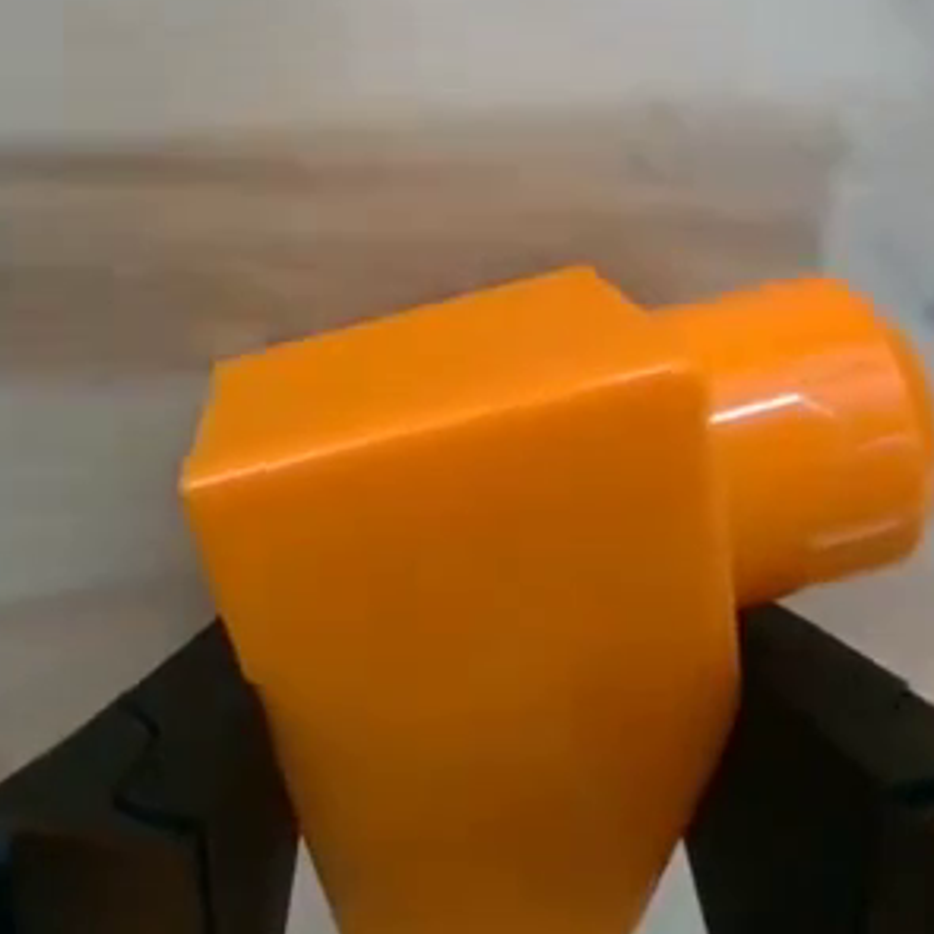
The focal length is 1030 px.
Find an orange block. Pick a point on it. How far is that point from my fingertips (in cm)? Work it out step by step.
Where the fingertips would meet: pixel (471, 607), depth ≈ 11.0 cm
Orange block: pixel (489, 508), depth ≈ 6.9 cm
Forward = object depth - fingertip depth = 6.9 - 11.0 = -4.1 cm
Right of the fingertips ≈ -0.3 cm
Down from the fingertips ≈ -1.4 cm
Total distance = sqrt(forward^2 + right^2 + down^2) = sqrt((-4.1)^2 + (-0.3)^2 + (-1.4)^2) = 4.3 cm
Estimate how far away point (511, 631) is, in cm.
7.3
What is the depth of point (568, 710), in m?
0.076
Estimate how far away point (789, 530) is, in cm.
7.9
